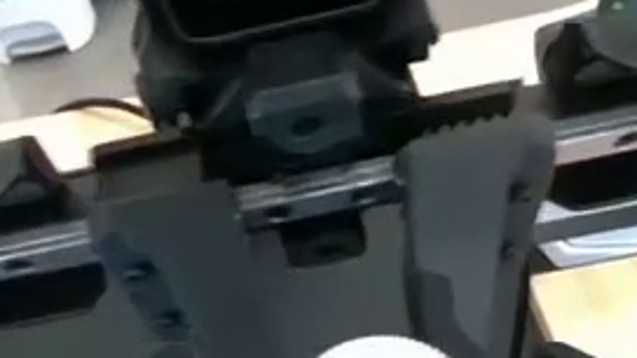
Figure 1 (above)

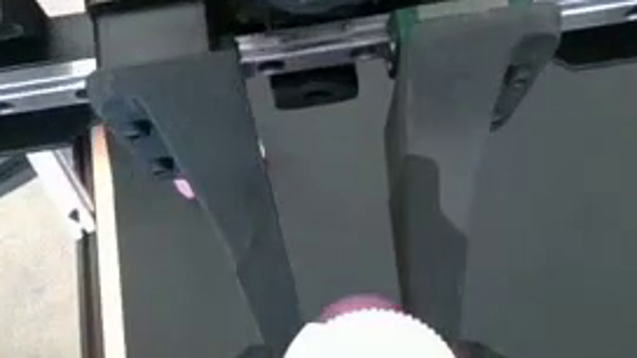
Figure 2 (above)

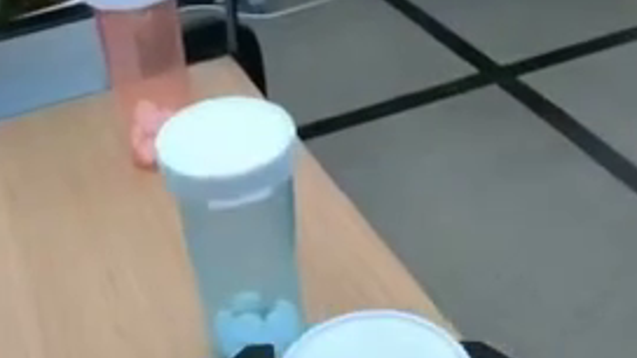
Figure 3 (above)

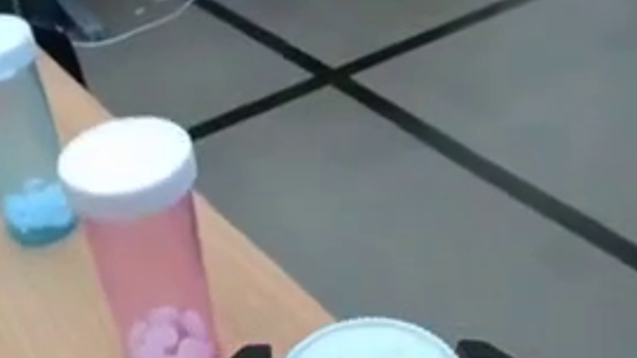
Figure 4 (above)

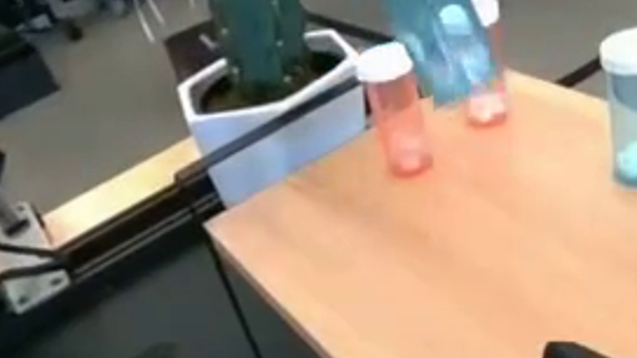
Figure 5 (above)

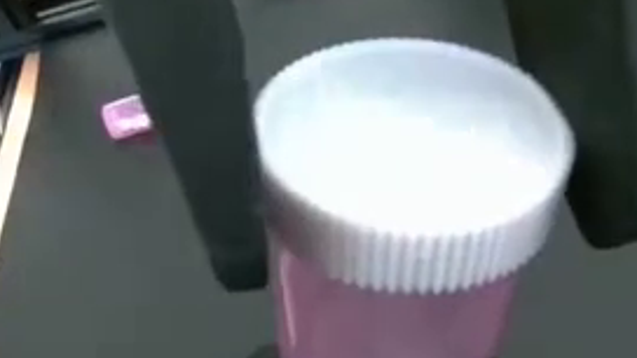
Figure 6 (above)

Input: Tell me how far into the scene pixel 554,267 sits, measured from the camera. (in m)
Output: 0.335
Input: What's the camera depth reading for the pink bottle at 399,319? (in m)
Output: 0.065
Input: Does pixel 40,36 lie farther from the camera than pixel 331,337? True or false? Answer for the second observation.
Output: True.
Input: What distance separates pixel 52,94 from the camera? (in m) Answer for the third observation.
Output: 0.363
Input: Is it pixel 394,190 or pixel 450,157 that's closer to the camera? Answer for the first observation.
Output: pixel 450,157
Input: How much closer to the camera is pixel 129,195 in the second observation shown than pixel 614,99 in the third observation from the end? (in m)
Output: 1.554
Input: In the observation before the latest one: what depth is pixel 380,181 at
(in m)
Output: 0.385
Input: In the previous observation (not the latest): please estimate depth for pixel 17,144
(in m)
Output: 3.058
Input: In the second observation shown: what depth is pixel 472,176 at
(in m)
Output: 0.152
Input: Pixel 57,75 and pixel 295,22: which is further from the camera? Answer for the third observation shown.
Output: pixel 295,22
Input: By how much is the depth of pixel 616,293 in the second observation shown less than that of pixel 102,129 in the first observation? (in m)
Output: 0.341
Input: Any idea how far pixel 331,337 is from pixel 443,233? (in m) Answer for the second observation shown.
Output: 0.064
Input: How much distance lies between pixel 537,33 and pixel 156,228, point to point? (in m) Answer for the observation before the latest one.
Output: 2.253
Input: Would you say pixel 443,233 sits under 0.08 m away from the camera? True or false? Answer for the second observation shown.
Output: False.
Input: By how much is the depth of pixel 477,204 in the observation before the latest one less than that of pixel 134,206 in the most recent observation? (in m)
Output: 0.076
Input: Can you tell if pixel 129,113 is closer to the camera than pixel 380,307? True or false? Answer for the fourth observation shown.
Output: False.
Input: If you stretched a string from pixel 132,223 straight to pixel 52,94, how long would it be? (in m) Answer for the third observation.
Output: 0.171
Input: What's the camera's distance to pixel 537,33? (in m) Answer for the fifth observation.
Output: 2.665
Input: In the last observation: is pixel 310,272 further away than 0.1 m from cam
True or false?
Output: False.
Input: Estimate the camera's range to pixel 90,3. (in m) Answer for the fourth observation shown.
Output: 2.786
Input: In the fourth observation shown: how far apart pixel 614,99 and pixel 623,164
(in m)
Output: 0.303
